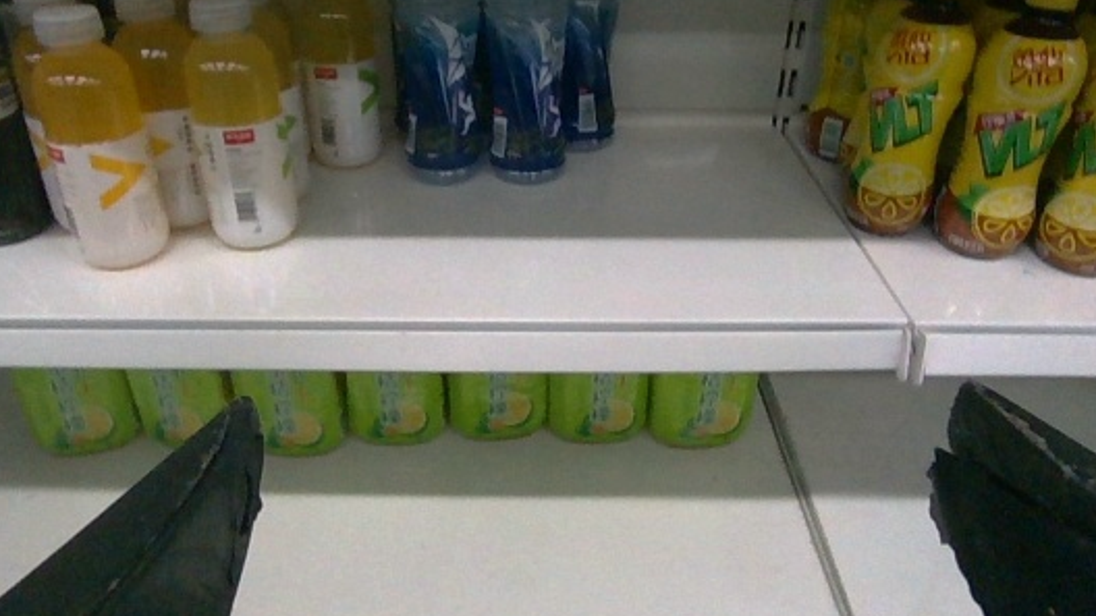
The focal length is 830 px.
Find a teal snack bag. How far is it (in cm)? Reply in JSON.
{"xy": [698, 409], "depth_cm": 77.7}
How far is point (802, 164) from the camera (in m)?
0.78
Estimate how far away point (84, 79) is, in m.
0.55
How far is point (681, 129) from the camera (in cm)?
83.9
